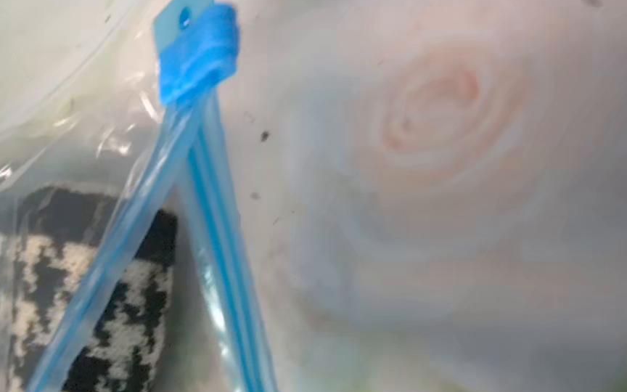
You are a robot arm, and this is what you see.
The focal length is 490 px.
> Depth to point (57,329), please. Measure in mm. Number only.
137
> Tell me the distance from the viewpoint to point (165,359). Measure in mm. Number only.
180
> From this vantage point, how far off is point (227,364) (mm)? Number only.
164
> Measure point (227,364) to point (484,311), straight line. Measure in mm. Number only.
81
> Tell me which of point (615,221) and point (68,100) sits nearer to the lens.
point (615,221)
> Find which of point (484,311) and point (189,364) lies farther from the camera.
point (189,364)
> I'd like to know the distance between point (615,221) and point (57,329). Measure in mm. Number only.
152
